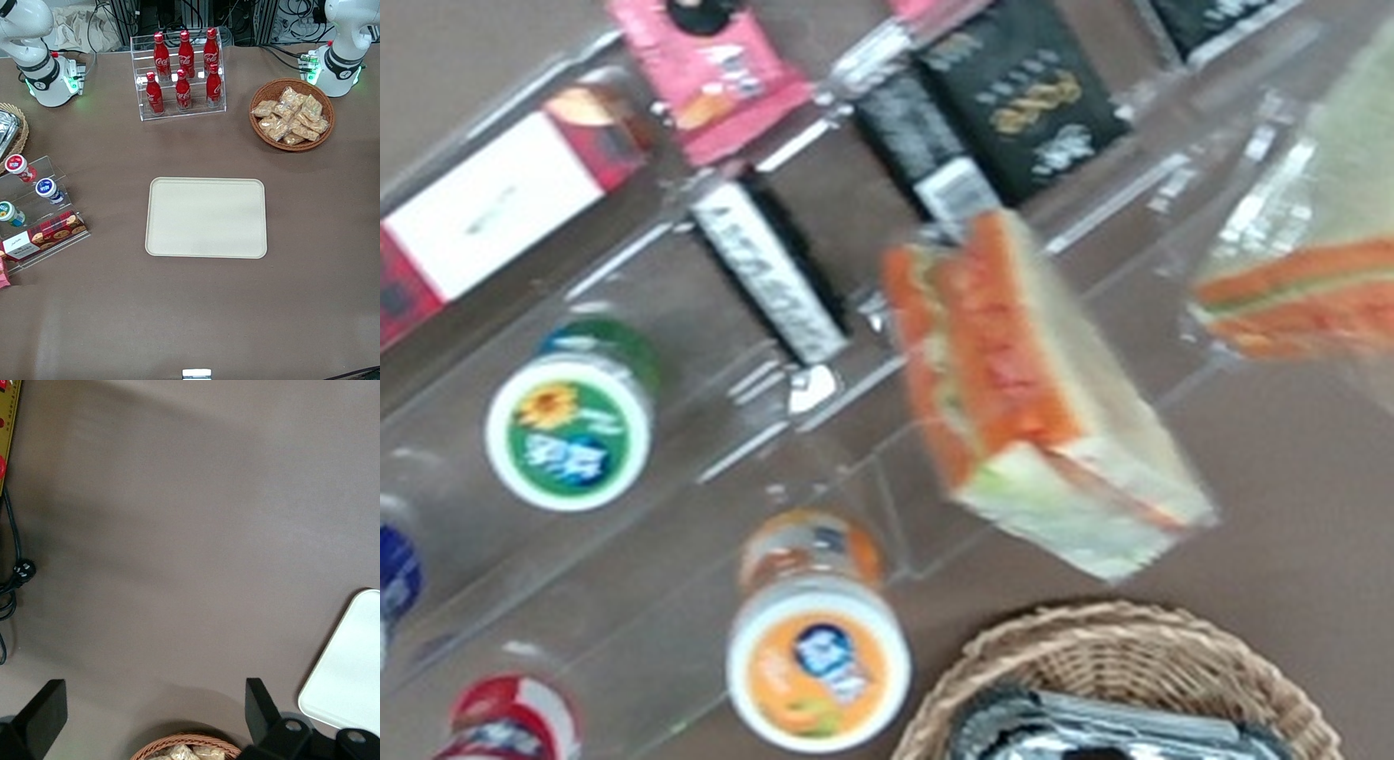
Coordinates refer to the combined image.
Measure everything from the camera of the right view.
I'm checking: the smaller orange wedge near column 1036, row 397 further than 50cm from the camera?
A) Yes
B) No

B)

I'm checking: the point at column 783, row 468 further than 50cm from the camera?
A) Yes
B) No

A)

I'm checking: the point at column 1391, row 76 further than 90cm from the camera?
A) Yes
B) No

B)

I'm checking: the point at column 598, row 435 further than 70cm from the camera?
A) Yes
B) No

B)

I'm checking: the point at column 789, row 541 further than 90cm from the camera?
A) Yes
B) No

B)

